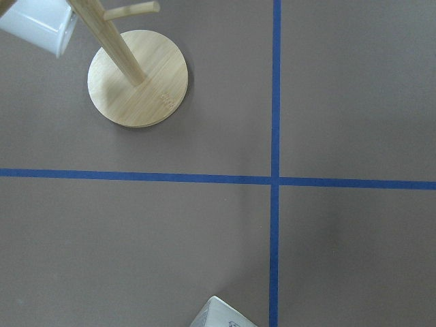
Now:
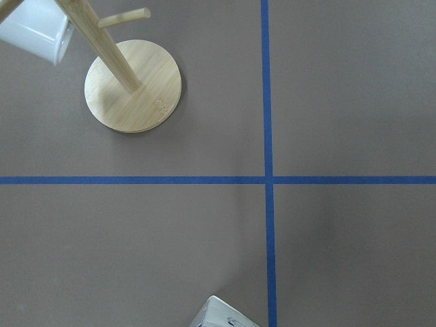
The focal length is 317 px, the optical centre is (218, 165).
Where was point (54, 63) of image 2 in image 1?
[57, 55]
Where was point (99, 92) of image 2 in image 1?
[103, 84]
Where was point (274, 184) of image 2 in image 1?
[279, 185]
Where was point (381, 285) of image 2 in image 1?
[385, 291]
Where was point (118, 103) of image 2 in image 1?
[122, 97]
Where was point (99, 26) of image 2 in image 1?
[105, 18]
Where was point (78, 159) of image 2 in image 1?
[79, 152]
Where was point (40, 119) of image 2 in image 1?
[41, 110]
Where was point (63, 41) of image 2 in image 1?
[66, 32]
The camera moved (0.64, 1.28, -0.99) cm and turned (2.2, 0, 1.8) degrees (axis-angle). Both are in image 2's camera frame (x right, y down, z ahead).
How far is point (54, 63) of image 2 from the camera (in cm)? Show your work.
In image 1: (57, 55)
Lens distortion: small
With the camera's turn undone = (57, 55) rotated by (-2.2, 0, -1.8) degrees = (56, 73)
Disparity in y = 73 - 63 = 10 px
Pixels from centre = 73 - 165 = -92 px
Depth = (focal length * move down - pixels from centre * move ahead) / disparity = (317 * 1.28 - (-92) * (-0.99)) / 10 = (405.76 - 91.08) / 10 = 314.68 / 10 = 31.5 cm
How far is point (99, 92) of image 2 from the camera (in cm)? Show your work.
In image 1: (103, 84)
Lens distortion: small
With the camera's turn undone = (103, 84) rotated by (-2.2, 0, -1.8) degrees = (102, 100)
Disparity in y = 100 - 92 = 8 px, too small to triangulate
Depth ~ 41.5 cm
